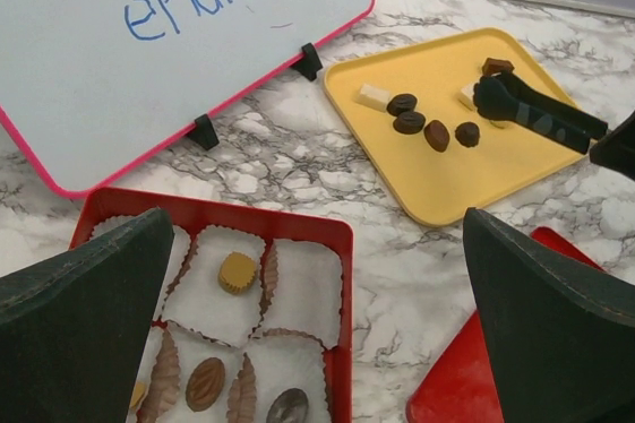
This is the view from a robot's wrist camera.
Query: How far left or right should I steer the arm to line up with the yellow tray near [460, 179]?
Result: right 13.7 cm
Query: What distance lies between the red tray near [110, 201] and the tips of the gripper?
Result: 27.9 cm
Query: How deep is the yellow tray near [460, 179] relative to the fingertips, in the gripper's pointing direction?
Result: 23.4 cm
